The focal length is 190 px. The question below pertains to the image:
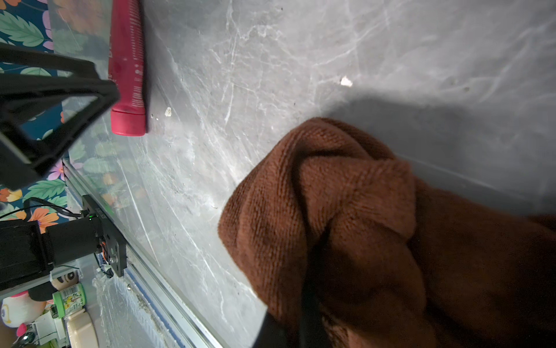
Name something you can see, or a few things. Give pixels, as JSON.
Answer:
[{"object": "bunched brown cloth", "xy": [346, 210]}]

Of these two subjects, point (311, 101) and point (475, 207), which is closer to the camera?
point (475, 207)

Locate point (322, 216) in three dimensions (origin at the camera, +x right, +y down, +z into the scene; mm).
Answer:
(13, 16, 72)

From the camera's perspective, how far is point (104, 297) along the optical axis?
0.45 m

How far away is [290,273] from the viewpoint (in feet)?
0.22

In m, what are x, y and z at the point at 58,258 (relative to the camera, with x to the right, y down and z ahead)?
(-0.364, 0.132, 0.311)

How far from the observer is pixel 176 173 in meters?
0.20

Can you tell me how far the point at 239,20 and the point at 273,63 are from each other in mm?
40

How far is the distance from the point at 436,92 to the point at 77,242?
1.641 ft

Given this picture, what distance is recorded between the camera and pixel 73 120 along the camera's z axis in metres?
0.14

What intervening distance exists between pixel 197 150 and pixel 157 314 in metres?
0.25

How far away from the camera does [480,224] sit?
0.07 metres

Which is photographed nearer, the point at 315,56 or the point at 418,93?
the point at 418,93

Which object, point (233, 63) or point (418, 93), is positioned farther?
point (233, 63)

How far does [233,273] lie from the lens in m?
0.17

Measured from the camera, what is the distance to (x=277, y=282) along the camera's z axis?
0.215ft

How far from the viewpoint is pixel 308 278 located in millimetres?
76

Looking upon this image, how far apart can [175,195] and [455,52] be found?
23.5 cm
